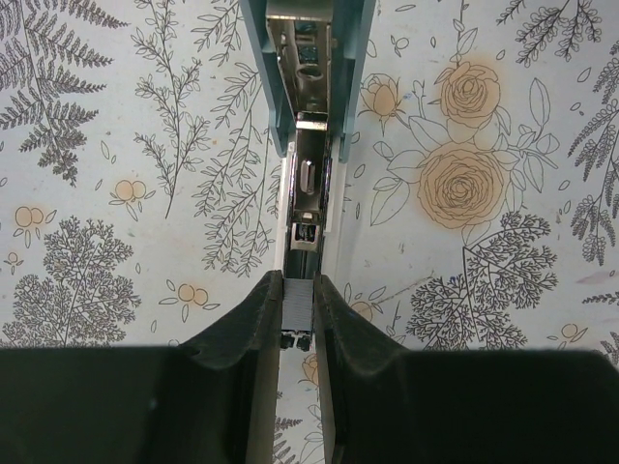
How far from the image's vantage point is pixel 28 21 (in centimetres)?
18.0

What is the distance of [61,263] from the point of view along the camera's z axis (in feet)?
0.663

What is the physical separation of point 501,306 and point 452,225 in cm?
4.8

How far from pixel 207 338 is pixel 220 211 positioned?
0.115 metres

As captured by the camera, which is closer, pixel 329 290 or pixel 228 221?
pixel 329 290

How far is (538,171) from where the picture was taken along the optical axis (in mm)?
172

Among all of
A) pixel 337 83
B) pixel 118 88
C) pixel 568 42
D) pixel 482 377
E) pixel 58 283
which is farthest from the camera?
pixel 58 283

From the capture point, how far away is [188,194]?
189 millimetres

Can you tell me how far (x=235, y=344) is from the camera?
7.8cm

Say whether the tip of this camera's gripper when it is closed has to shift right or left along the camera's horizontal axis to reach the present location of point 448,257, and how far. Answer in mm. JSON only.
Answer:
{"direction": "right", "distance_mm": 72}

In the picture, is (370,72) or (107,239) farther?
(107,239)

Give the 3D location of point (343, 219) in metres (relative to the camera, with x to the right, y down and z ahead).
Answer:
(0.020, -0.008, 0.184)

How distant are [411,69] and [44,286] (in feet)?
0.720

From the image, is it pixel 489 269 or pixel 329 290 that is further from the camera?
pixel 489 269

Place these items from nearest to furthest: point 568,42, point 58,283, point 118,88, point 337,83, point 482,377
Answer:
point 482,377 < point 337,83 < point 568,42 < point 118,88 < point 58,283

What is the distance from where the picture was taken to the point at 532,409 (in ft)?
0.100

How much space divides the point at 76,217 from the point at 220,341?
157 millimetres

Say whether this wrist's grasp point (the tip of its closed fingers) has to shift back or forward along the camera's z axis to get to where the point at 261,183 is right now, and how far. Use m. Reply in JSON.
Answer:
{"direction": "forward", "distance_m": 0.035}

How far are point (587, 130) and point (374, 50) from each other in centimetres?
10.1

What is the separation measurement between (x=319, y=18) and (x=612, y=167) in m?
0.164

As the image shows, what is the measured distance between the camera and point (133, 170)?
18.9cm

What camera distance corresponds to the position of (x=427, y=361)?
0.033m

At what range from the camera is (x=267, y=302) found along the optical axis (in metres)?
0.106

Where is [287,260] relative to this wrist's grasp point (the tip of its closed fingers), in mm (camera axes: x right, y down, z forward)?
(-5, -7, 12)

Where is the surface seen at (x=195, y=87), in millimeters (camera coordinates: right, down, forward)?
(-50, -70, 179)

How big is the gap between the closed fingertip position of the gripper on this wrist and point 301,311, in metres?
0.022

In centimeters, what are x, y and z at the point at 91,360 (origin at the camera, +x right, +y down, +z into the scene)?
(-1.9, 1.1, 3.3)
